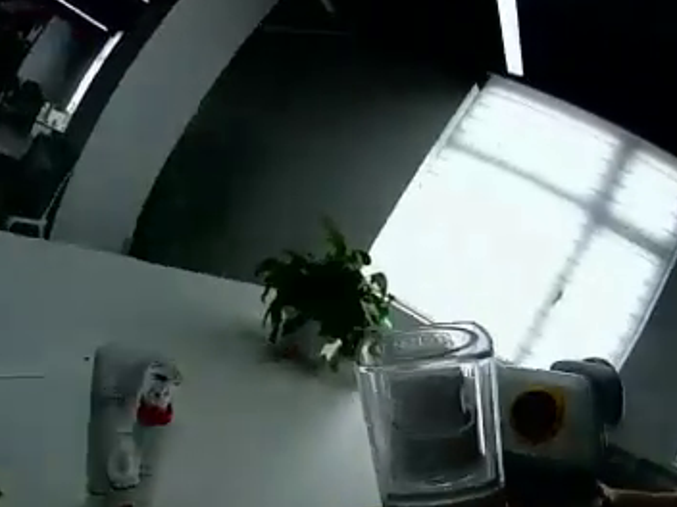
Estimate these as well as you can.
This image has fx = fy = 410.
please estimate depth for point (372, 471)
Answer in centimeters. Approximately 66.3 cm
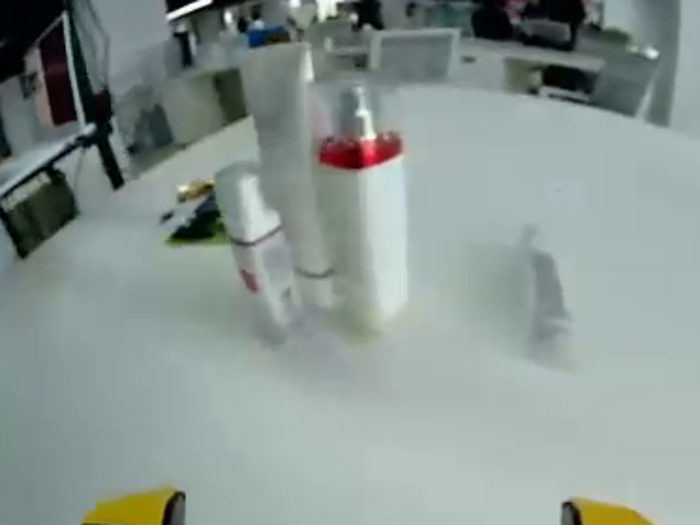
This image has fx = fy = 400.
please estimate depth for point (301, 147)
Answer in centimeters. Approximately 22.1 cm
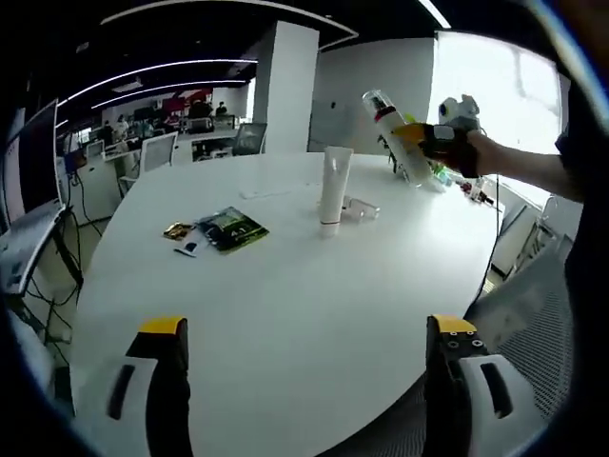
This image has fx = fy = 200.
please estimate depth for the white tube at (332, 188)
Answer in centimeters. Approximately 37.5 cm
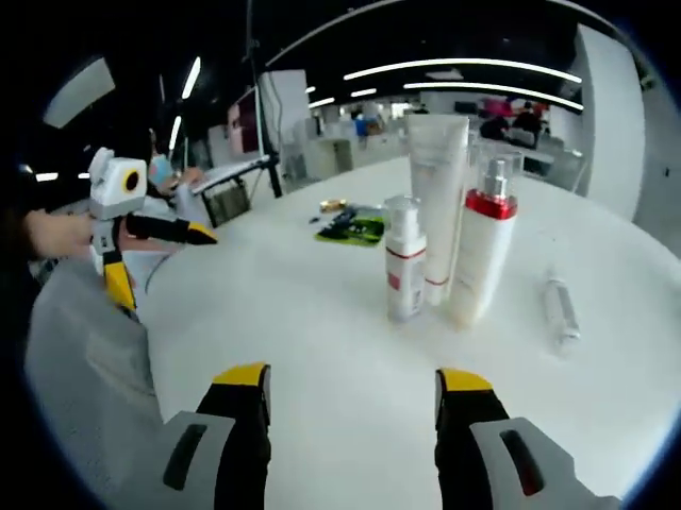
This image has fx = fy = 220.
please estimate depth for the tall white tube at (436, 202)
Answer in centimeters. Approximately 16.9 cm
